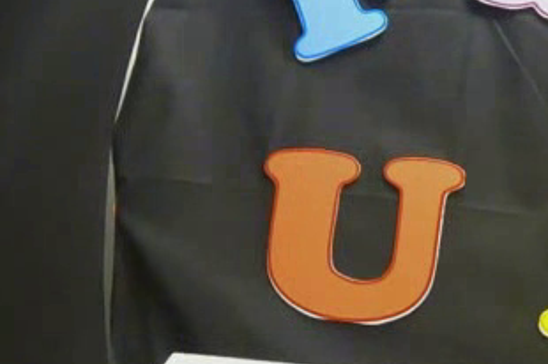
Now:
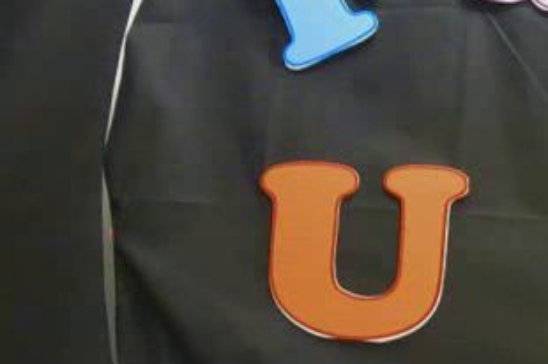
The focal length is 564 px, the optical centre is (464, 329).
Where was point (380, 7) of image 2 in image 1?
[391, 7]
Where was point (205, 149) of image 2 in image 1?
[213, 133]
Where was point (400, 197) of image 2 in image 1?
[398, 186]
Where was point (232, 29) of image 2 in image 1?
[246, 19]
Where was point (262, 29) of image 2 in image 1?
[275, 20]
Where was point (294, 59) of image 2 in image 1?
[304, 51]
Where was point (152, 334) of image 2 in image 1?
[148, 309]
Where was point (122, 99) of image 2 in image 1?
[135, 80]
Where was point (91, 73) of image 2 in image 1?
[107, 52]
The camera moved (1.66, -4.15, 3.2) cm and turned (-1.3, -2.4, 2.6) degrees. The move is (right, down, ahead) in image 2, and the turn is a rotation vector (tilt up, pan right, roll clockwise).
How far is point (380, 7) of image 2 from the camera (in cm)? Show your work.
In image 1: (391, 7)
Lens distortion: too large to triangulate
Depth by eye ~ 76.5 cm
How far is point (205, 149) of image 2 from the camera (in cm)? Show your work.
In image 1: (213, 133)
Lens distortion: too large to triangulate
Depth by eye ~ 80.8 cm
